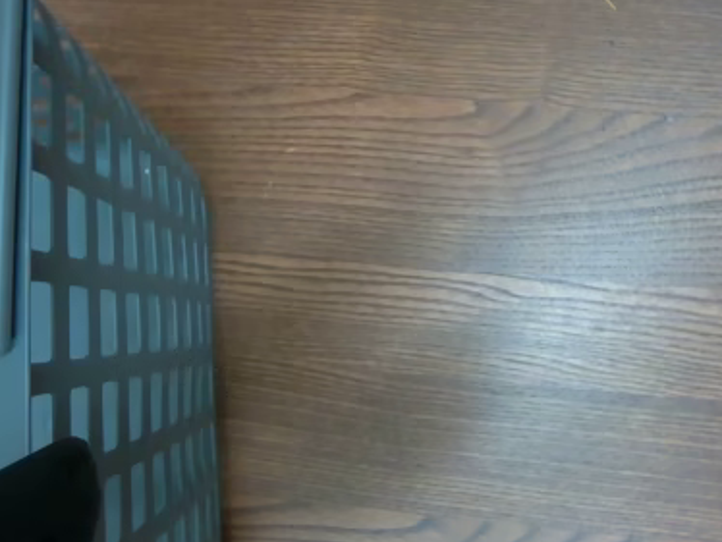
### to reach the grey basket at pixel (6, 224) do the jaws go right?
No.

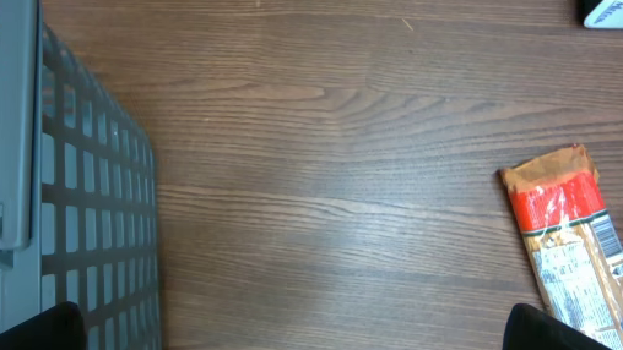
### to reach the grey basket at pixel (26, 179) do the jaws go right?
No.

